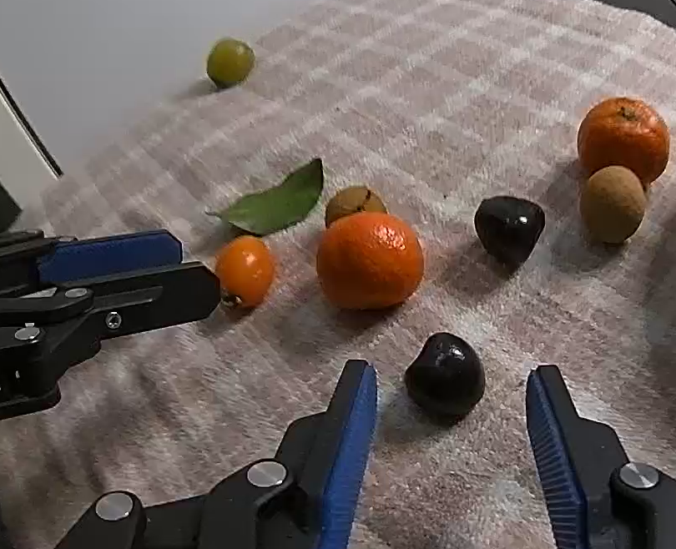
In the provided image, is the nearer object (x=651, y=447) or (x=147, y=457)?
(x=651, y=447)

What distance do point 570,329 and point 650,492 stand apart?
0.106 metres

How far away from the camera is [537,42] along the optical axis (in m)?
0.270

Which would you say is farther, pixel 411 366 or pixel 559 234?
pixel 559 234

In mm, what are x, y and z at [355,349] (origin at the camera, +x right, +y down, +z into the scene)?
(6, 26, 181)

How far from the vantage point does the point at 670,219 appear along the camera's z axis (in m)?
0.175

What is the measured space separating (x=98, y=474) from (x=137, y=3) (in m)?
0.318

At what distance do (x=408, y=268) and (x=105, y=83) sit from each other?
0.305 metres

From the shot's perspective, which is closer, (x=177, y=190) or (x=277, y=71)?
(x=177, y=190)

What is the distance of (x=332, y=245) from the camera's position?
0.581 ft

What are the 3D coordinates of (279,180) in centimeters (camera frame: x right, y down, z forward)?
(-2.9, -4.6, 25.0)

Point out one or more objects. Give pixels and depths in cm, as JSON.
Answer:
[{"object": "lone green fruit", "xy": [230, 61], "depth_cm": 32.4}, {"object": "green leaf", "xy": [276, 209], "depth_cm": 23.5}, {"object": "mandarin", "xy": [623, 138], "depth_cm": 17.0}, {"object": "small oval orange fruit", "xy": [244, 269], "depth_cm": 20.0}, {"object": "small brown fruit", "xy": [612, 203], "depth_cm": 16.4}]

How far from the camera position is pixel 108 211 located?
11.12 inches

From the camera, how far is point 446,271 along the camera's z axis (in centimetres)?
19.3

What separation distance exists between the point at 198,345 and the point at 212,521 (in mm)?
136

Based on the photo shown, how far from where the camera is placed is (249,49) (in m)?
0.329

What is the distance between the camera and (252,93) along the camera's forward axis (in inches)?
12.53

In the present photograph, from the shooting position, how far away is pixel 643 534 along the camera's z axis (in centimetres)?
5.7
